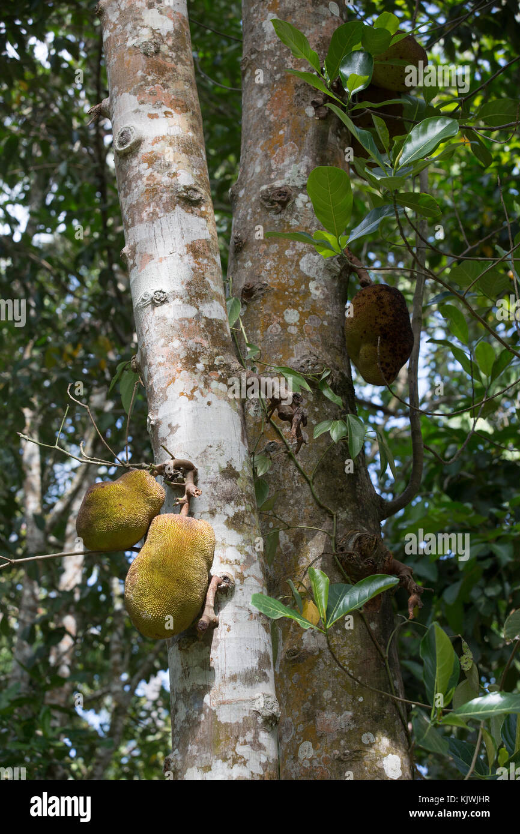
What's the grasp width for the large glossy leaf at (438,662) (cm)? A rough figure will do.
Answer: Roughly 9 cm.
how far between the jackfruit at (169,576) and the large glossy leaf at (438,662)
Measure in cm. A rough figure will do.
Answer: Roughly 76 cm.
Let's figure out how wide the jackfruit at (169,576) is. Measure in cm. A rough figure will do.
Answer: Roughly 21 cm.
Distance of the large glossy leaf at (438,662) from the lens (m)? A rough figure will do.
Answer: Roughly 3.06 m.
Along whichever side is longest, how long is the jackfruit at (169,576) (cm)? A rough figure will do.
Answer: Roughly 34 cm.
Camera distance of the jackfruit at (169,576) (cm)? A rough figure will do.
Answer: Roughly 304 cm.
